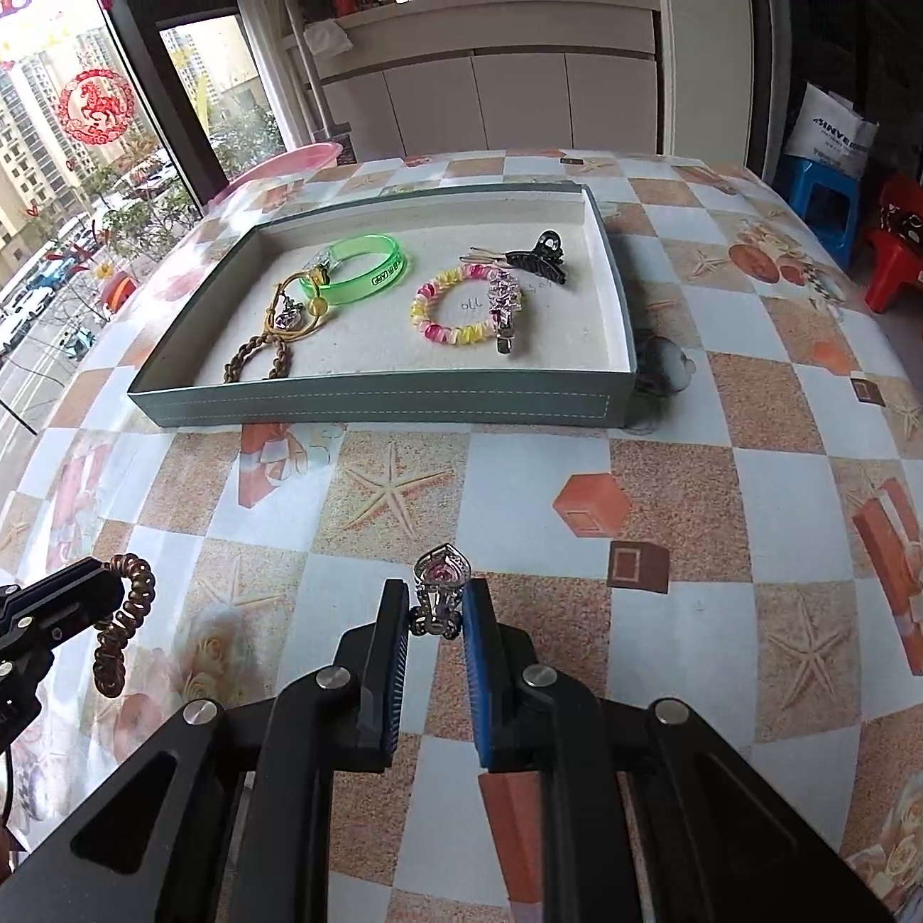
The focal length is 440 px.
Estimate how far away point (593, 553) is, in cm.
16.4
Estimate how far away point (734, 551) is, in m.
0.150
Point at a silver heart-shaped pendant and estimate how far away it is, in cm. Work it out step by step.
Location: (440, 590)
Opposite edges: (434, 635), (446, 543)
Span in the image = √((446 - 434)² + (635 - 543)²) = 93 px
Physical span ≈ 2.8 cm
Distance = focal length × physical span / span in the image = 440 × 2.8 / 93 = 13.2 cm
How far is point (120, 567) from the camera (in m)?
0.145
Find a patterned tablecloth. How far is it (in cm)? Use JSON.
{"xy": [764, 498], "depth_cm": 15.6}
